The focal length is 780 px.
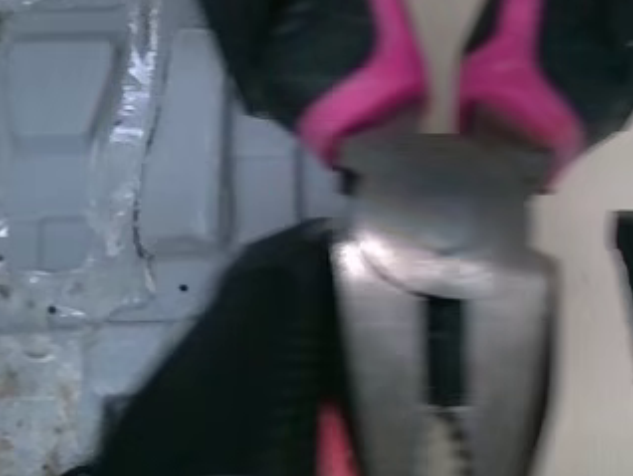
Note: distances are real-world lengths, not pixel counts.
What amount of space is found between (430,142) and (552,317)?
0.077 feet

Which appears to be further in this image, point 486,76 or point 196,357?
point 486,76

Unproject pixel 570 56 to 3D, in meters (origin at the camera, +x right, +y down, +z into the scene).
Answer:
(0.031, -0.022, 0.091)

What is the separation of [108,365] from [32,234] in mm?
39

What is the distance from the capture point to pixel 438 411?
80mm

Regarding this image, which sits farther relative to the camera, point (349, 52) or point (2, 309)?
point (2, 309)

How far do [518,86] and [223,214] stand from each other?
0.11 m

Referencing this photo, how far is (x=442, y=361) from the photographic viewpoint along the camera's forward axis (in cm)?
8.1

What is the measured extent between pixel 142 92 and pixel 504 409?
0.488 feet

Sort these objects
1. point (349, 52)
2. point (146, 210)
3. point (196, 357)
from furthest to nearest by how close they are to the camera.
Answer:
1. point (146, 210)
2. point (349, 52)
3. point (196, 357)

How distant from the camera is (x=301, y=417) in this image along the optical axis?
72 mm

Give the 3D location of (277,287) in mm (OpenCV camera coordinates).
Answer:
(-4, 5, 76)

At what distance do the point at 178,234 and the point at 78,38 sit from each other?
62 mm

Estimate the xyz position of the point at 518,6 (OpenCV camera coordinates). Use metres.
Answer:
(0.025, -0.029, 0.093)

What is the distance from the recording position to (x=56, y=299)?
19.5cm

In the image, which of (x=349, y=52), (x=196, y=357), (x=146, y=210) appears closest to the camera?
(x=196, y=357)

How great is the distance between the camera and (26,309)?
194mm

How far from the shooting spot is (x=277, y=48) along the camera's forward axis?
0.305 feet

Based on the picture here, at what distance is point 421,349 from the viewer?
0.264 feet

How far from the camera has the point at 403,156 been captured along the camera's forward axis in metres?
0.09

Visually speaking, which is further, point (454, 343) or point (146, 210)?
point (146, 210)

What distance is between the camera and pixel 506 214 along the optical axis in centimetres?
8.5

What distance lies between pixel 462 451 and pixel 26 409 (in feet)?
0.44
